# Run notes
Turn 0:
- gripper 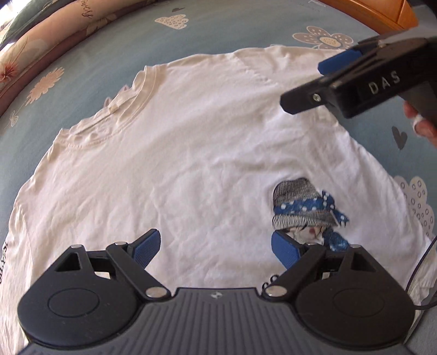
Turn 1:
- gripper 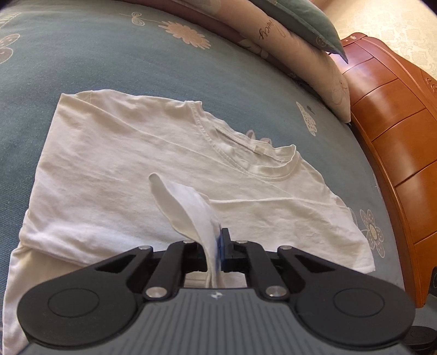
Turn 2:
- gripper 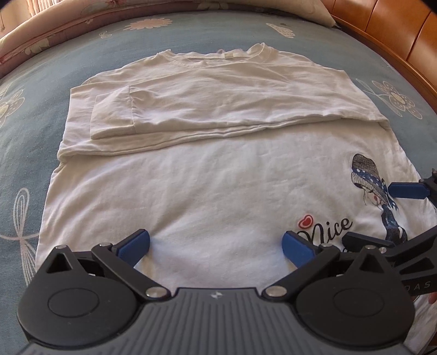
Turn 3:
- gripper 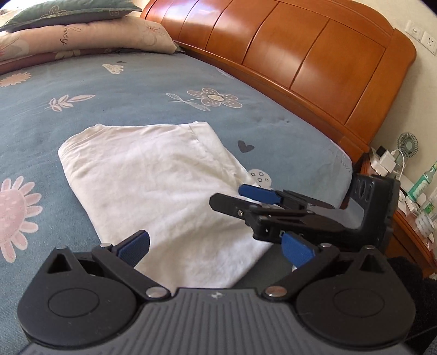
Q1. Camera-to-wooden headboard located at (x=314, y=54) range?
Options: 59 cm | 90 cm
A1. 59 cm

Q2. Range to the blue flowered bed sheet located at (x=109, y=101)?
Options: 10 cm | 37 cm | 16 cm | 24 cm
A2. 37 cm

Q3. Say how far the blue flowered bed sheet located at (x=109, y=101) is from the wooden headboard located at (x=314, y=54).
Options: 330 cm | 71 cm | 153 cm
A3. 71 cm

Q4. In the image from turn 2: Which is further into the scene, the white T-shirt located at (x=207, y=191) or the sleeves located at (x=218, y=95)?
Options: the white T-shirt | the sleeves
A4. the sleeves

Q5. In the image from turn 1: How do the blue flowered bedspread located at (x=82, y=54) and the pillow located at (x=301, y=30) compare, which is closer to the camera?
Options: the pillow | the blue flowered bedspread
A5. the blue flowered bedspread

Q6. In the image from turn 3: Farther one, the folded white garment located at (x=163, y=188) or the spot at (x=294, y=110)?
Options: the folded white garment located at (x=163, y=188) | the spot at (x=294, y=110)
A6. the spot at (x=294, y=110)

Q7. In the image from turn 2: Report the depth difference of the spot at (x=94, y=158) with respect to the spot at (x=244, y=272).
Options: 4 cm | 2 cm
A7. 4 cm

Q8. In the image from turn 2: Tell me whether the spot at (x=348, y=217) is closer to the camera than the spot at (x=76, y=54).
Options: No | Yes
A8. Yes

